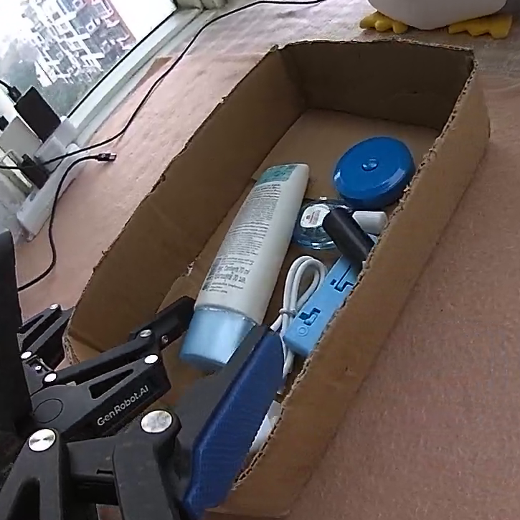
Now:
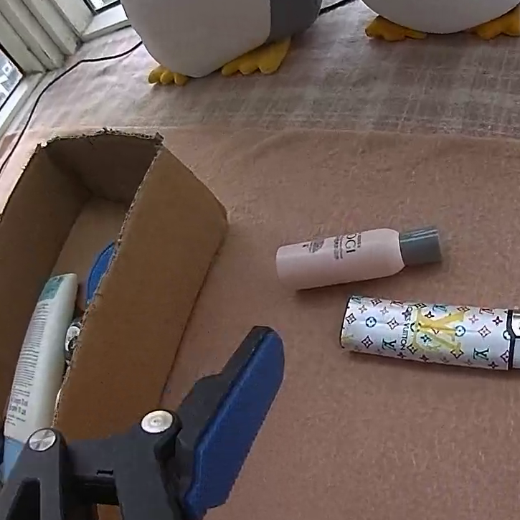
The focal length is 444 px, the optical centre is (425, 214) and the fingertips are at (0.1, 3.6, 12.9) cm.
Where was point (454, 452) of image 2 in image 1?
out of view
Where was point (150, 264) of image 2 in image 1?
[457, 148]
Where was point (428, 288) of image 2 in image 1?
out of view
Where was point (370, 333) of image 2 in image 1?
out of view
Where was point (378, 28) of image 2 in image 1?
out of view
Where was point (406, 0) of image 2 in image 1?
out of view
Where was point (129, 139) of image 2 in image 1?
[426, 51]
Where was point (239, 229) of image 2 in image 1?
[500, 147]
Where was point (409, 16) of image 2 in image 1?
out of view
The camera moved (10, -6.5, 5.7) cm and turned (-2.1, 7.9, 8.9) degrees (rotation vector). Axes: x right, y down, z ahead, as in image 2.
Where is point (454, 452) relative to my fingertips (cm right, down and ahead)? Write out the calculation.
Same point in image 1: out of view, so can't triangulate
Depth by eye ~ 14.7 cm
Right of the camera ~ 1.0 cm
Down from the camera ~ 8.8 cm
Offset = (right, down, depth) - fingertips = (1.0, 8.8, 14.7) - (0.1, 3.6, 12.9) = (0.9, 5.2, 1.8) cm
Would the fingertips close on that exact spot? no
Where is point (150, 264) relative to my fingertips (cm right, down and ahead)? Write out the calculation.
Same point in image 1: (457, 148)
Lens distortion: too large to triangulate
Depth by eye ~ 16.6 cm
Right of the camera ~ -12.0 cm
Down from the camera ~ 2.2 cm
Offset = (right, down, depth) - fingertips = (-12.0, 2.2, 16.6) - (0.1, 3.6, 12.9) = (-12.1, -1.4, 3.7) cm
Would the fingertips close on that exact spot? no
